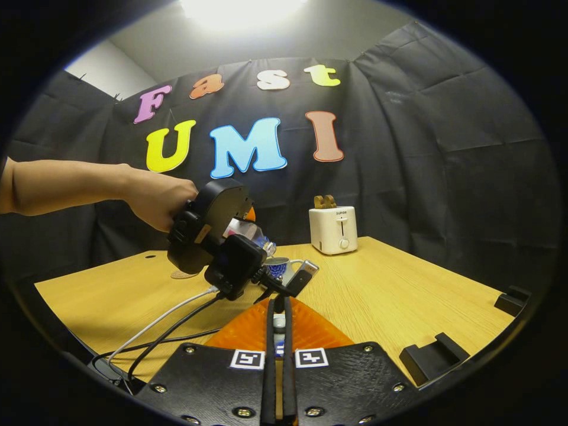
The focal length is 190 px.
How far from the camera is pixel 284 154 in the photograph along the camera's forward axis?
31.57 inches

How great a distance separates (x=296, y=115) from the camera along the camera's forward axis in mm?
815

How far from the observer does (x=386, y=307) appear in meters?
0.228

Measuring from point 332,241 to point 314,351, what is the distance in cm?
52.2

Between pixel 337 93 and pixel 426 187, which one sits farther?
pixel 337 93

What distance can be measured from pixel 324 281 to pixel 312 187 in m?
0.521

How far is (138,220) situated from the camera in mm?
746

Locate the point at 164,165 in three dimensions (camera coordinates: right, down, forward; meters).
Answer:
(-0.575, -0.263, 0.758)

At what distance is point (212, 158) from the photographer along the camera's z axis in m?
0.786

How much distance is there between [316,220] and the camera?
0.639 metres

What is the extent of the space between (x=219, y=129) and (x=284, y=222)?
1.944ft

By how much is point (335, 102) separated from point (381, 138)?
1.090 feet

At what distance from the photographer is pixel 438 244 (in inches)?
22.42

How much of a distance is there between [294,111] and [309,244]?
724 millimetres

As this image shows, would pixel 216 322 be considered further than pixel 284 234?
No

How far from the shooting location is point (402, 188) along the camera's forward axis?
72.0cm

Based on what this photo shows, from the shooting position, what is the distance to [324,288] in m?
0.348

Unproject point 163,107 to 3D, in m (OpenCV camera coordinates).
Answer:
(-0.707, -0.718, 0.787)

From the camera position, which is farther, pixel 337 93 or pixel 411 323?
pixel 337 93

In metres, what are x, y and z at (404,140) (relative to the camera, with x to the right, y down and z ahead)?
(0.556, -0.380, 0.685)

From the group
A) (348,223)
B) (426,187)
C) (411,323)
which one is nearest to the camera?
(411,323)

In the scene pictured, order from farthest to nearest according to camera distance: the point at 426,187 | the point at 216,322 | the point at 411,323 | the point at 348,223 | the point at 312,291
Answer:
the point at 426,187 > the point at 348,223 > the point at 312,291 > the point at 216,322 > the point at 411,323

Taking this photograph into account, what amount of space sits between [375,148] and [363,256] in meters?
0.600
